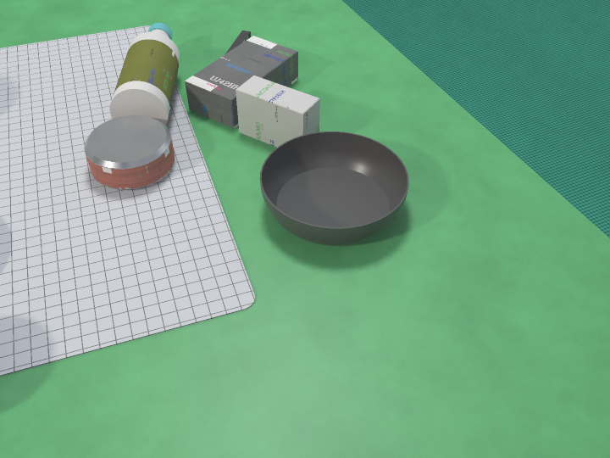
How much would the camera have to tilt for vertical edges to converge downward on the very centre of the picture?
45 degrees.
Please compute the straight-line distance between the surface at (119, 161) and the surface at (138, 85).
3.8in.
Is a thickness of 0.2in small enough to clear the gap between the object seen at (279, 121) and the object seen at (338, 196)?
Yes.
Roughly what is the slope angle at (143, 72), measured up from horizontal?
10 degrees.
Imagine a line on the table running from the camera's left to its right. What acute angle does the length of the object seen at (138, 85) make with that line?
88 degrees.
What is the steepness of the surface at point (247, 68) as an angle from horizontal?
0 degrees.
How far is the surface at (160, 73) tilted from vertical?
46 degrees.
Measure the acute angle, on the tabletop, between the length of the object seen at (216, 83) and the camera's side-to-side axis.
56 degrees.
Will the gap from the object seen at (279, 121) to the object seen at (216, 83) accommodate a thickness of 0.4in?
No.
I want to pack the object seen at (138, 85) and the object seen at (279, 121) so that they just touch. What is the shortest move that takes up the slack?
2.9in.
